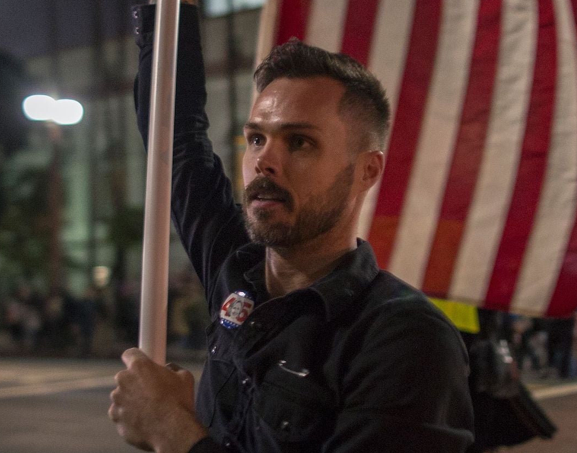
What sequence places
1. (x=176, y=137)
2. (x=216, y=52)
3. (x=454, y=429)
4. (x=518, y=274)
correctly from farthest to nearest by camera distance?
(x=216, y=52) → (x=518, y=274) → (x=176, y=137) → (x=454, y=429)

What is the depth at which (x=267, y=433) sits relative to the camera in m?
1.75

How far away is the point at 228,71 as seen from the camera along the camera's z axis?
120 ft

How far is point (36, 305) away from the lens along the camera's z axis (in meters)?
28.3

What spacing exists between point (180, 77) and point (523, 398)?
4725 millimetres

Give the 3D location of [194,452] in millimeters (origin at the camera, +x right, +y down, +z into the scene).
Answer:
(-157, 377, 1663)

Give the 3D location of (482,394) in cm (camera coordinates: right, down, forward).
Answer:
(128, 111, 639)

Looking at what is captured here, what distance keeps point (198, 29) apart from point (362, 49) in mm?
2662

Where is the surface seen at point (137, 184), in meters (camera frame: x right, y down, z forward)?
(-7.76, -2.17, 49.89)

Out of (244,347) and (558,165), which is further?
(558,165)

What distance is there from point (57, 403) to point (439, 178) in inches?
397

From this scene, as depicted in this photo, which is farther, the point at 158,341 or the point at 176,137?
the point at 176,137

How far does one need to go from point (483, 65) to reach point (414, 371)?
3.67m

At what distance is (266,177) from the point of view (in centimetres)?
184

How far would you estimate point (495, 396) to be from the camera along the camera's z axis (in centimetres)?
638

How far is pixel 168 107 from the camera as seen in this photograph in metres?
1.79

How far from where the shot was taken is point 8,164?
54183 millimetres

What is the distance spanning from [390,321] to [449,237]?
344 cm

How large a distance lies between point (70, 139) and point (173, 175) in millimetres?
52026

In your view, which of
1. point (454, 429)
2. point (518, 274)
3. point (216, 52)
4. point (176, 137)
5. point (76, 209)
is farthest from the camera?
point (76, 209)

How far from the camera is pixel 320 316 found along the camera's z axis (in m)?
1.80

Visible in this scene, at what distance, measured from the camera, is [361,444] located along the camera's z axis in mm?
1569

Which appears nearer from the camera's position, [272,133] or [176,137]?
[272,133]
